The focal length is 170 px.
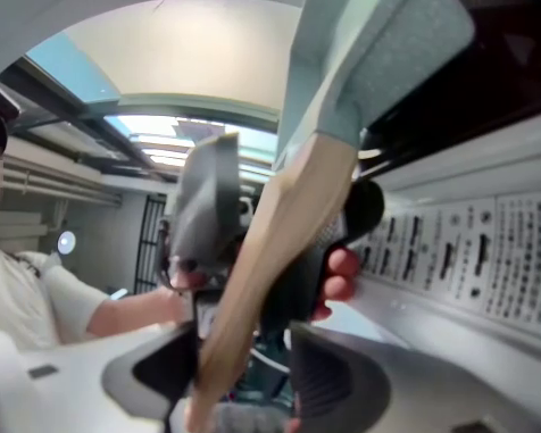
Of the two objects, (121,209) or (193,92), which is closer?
(193,92)

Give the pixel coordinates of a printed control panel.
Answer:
(484, 256)

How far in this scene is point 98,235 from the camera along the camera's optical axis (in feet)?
11.747

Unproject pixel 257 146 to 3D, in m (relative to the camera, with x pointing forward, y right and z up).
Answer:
(1.584, -0.107, 0.659)

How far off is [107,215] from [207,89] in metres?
5.213

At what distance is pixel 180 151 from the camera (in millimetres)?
1824

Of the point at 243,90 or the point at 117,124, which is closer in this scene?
the point at 243,90

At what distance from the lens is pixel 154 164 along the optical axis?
2.269 meters

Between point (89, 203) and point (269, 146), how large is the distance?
5708mm

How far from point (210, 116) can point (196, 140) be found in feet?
1.669

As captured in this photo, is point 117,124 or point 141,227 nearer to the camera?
point 117,124

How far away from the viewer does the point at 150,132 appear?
1415mm

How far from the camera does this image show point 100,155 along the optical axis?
2153 millimetres

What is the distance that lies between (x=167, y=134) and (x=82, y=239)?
5.272 metres

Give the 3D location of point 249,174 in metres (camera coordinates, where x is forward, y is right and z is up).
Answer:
(2.262, -0.266, 0.558)

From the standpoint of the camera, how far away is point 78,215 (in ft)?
10.988

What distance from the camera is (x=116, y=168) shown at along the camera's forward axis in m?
2.819

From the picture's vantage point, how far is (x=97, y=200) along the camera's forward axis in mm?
3026
